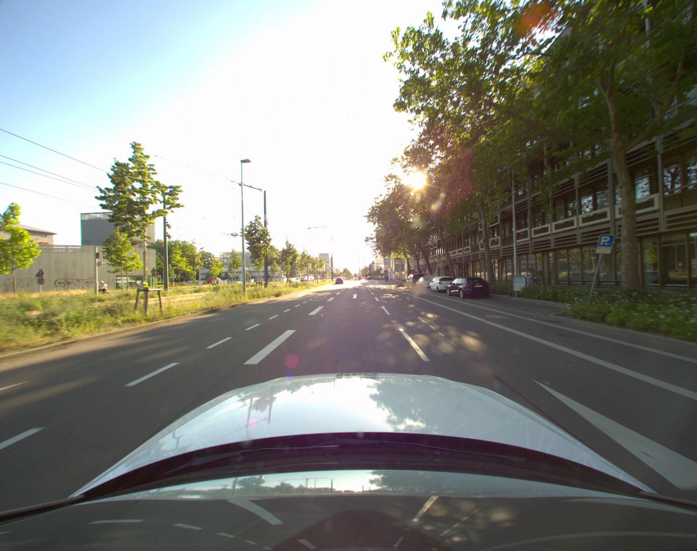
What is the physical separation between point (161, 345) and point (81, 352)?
1.33 meters

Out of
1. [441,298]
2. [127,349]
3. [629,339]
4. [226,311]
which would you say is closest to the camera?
[127,349]

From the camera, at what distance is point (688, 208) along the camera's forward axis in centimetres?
1247

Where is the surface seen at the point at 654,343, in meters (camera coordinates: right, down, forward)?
(6.65, 1.51, 5.76)

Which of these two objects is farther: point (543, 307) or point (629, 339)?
point (543, 307)

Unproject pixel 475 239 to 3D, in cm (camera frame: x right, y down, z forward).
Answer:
(1746, -495, 3743)

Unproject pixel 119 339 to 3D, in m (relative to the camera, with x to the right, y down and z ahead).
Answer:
(-5.68, 1.56, 6.33)

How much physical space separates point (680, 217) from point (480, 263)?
22435 mm

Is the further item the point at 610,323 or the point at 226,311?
the point at 226,311

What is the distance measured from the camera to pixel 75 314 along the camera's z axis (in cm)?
774

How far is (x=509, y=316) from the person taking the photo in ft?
31.7

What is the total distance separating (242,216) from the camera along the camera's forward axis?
1634cm

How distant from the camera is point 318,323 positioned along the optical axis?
27.9ft

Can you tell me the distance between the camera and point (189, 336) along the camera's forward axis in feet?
21.9

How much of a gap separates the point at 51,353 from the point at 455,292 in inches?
745

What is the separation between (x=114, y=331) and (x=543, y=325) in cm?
1196

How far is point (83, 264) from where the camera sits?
36689 mm

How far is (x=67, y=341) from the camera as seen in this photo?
5.70m

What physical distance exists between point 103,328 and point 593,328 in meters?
13.8

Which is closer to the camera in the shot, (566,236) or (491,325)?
(491,325)

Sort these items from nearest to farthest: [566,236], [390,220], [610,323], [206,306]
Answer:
1. [610,323]
2. [206,306]
3. [566,236]
4. [390,220]

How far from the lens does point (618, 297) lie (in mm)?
8696

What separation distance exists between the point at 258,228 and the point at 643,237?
25.4 metres
